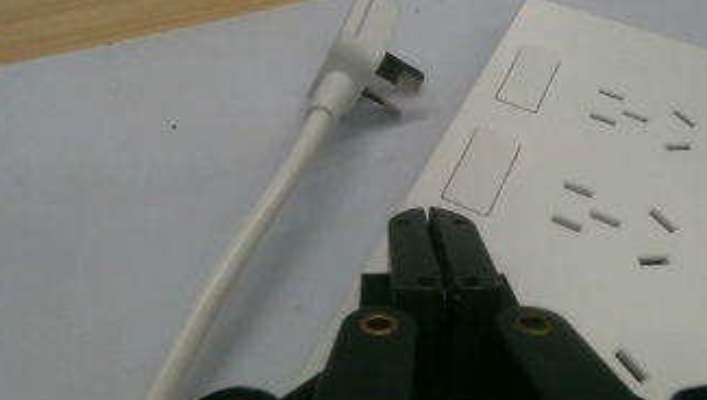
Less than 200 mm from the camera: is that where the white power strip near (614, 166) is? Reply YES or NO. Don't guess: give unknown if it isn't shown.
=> YES
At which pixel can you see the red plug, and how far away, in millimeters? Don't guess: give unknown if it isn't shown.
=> unknown
